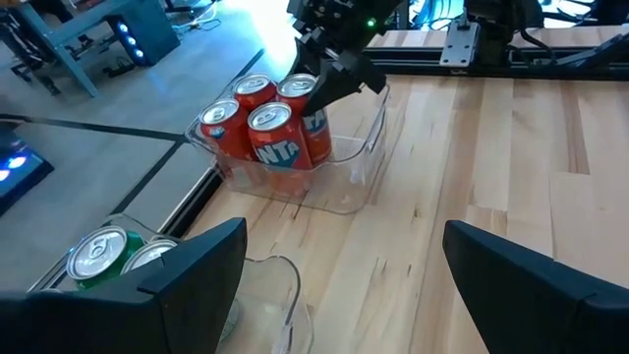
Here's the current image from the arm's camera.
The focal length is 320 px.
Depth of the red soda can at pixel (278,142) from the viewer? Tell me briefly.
I'd say 37.8 centimetres.
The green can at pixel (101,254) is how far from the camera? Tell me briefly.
28.6 centimetres or so.
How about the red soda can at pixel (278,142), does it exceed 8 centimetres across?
nope
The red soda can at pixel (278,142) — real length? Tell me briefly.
12.7 centimetres.
